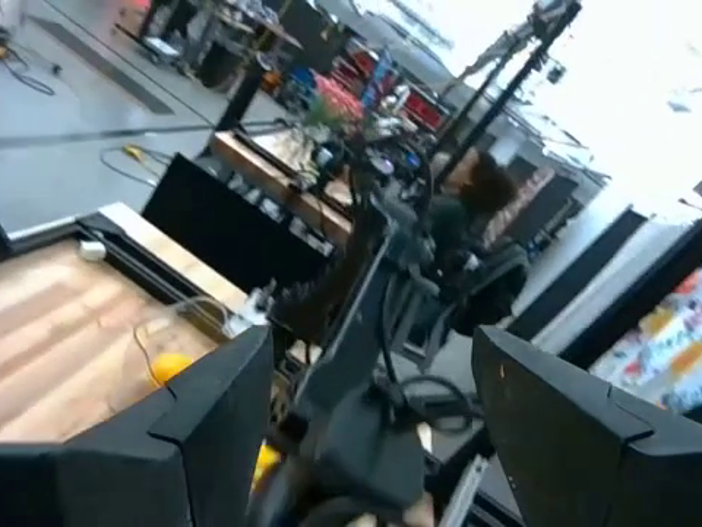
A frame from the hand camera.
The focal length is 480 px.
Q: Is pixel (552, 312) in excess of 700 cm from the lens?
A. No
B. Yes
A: A. No
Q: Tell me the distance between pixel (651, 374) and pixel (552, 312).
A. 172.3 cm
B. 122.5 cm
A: B. 122.5 cm
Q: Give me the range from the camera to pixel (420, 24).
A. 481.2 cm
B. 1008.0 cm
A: A. 481.2 cm
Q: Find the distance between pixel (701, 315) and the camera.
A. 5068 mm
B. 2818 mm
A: B. 2818 mm
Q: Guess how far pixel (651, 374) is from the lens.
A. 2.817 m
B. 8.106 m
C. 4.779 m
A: A. 2.817 m
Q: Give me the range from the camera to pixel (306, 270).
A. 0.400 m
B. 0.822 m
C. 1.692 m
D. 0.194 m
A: C. 1.692 m
